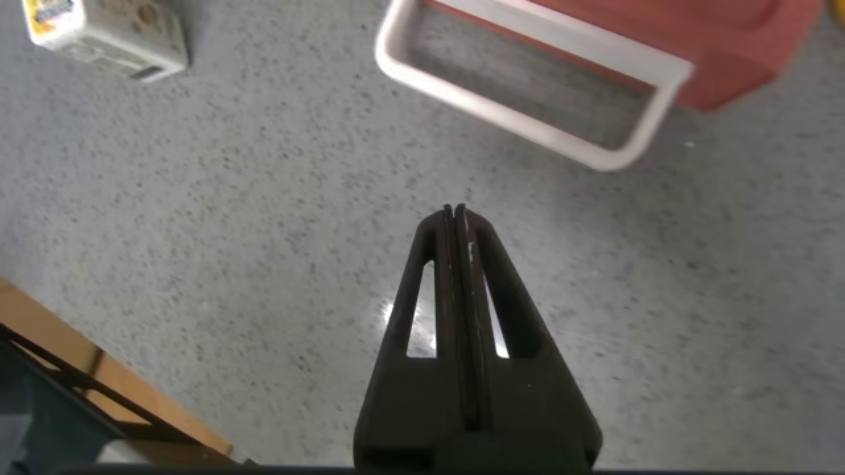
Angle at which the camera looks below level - 76°
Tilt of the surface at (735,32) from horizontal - 4°
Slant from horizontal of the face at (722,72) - 89°
